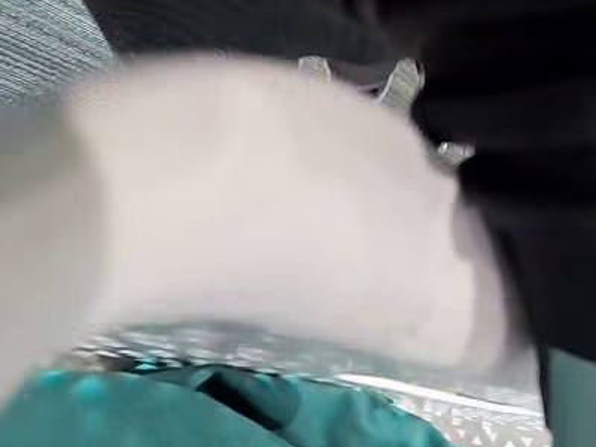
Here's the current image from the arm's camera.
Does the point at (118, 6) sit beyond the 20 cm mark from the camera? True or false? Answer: False.
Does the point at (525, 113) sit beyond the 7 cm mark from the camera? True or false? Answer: False.
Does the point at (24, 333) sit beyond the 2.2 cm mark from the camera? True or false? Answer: True.
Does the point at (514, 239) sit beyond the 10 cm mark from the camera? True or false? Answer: False.
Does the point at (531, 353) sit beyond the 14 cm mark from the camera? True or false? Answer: False.
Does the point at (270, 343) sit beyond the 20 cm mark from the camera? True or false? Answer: False.
